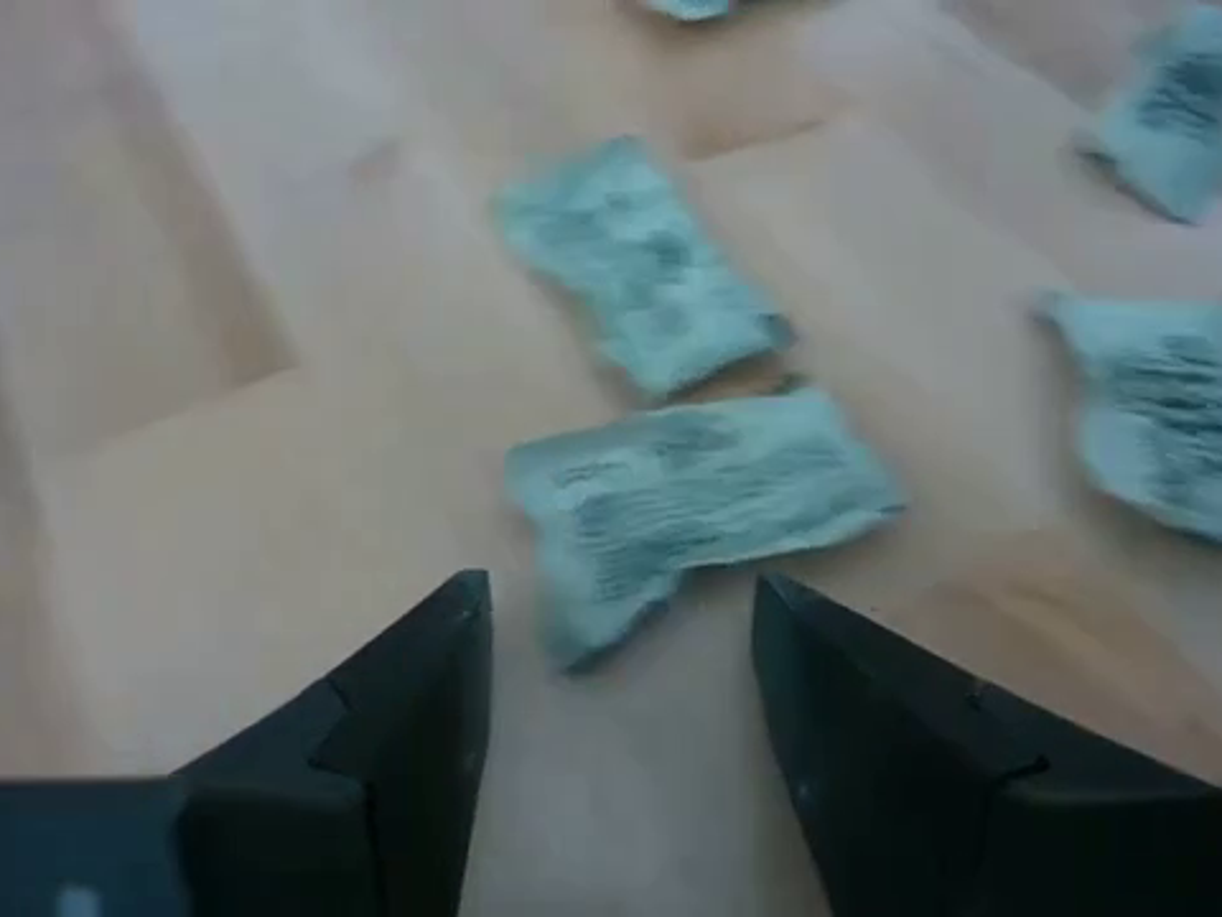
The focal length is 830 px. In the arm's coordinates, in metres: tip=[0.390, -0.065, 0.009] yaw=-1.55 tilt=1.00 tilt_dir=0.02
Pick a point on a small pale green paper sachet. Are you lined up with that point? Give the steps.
Small pale green paper sachet: at (724, 482)
Going straight down, the gripper lands at: (628, 610)
Gap right in the image ≈ 0.014 m
Gap up in the image ≈ 0.018 m
Image right, in the arm's axes = (cos(yaw), sin(yaw)) = (cos(-1.55), sin(-1.55)) = (0.021, -1.000)
Image up, in the arm's axes = (-sin(yaw), cos(yaw)) = (1.000, 0.021)
Move = gap right × image right + gap up × image up = 0.014 × (0.021, -1.000) + 0.018 × (1.000, 0.021) = (0.018, -0.014) m
New position = tip + move = (0.390, -0.065) + (0.018, -0.014) = (0.408, -0.079) m
Distance to move = √(0.018² + (-0.014)²) = 0.023 m
Lined up (within 0.02 m)? 0.023 ≥ 0.02, so no
